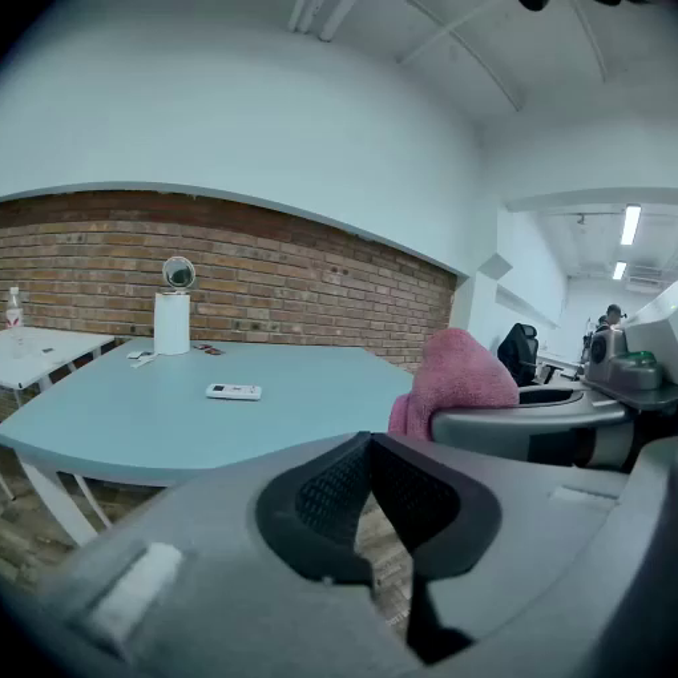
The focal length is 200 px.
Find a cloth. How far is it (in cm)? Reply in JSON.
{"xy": [460, 383], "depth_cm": 11.0}
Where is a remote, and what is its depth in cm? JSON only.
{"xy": [233, 391], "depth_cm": 41.3}
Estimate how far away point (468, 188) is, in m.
1.41
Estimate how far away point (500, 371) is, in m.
0.11
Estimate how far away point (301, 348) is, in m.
0.98
